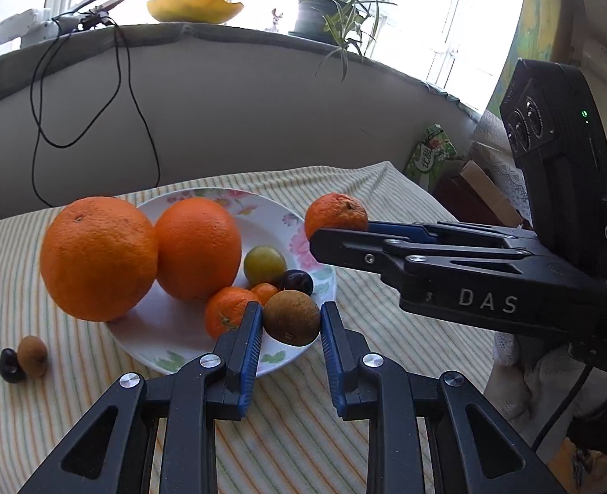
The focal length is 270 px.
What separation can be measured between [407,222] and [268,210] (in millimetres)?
205

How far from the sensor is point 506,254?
0.270 feet

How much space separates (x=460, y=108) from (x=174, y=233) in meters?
1.036

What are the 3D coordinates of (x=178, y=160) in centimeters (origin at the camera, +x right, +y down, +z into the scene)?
(-23.8, -16.4, 45.7)

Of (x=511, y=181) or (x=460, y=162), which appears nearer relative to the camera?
(x=460, y=162)

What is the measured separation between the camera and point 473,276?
0.073 meters

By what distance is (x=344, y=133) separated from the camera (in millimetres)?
621

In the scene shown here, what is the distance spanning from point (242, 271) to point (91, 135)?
0.382 m

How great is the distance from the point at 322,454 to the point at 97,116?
0.508 metres

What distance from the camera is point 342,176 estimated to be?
38.7cm

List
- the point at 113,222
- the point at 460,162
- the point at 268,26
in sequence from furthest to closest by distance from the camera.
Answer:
the point at 268,26 → the point at 460,162 → the point at 113,222

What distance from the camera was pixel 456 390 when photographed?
0.062 meters

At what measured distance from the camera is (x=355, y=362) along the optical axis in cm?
8.2

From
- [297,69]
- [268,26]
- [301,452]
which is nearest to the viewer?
[301,452]

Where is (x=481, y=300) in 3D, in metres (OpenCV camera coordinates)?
(0.057, 0.017, 0.072)

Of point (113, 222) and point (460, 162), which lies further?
point (460, 162)

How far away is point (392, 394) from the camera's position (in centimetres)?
6.5

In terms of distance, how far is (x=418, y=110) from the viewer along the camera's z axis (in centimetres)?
68.6

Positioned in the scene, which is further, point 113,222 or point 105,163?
point 105,163

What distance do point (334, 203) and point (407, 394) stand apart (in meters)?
0.108

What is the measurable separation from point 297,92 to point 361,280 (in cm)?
42.1

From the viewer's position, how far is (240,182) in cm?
32.2

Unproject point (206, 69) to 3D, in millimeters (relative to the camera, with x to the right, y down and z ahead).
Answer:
(-160, -298, 362)
